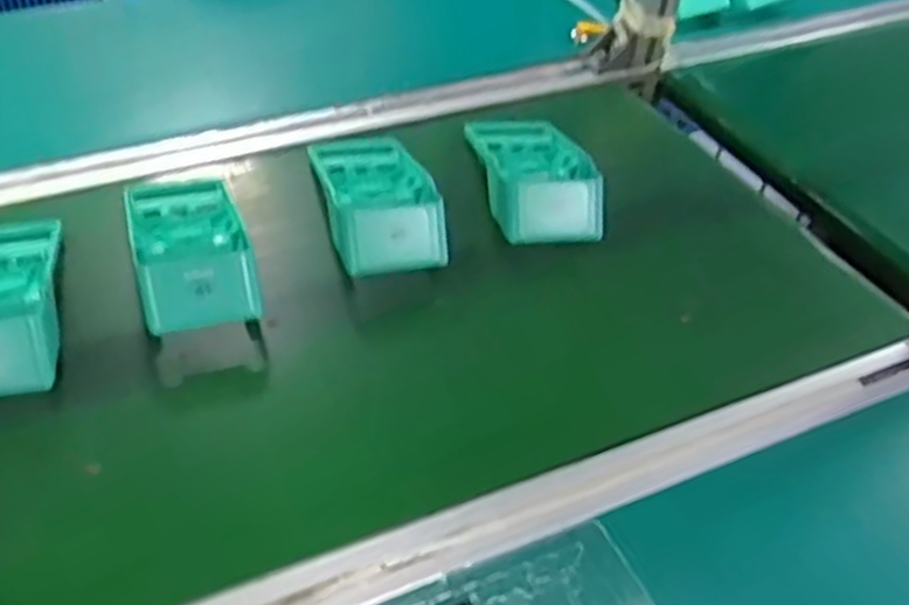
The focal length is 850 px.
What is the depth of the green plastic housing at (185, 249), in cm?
63.2
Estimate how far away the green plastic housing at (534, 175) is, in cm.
73.7
